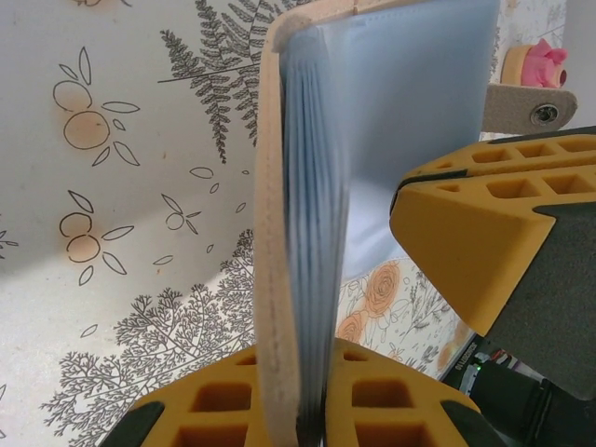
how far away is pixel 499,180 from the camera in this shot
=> Looks like 3.8 in.
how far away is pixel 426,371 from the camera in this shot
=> Looks like 12.9 in.
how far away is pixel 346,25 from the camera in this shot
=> Looks like 3.6 in.
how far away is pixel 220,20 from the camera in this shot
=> Looks like 5.2 in.
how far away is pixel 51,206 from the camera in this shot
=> Looks like 4.3 in.
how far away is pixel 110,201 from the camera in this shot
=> Looks like 4.7 in.
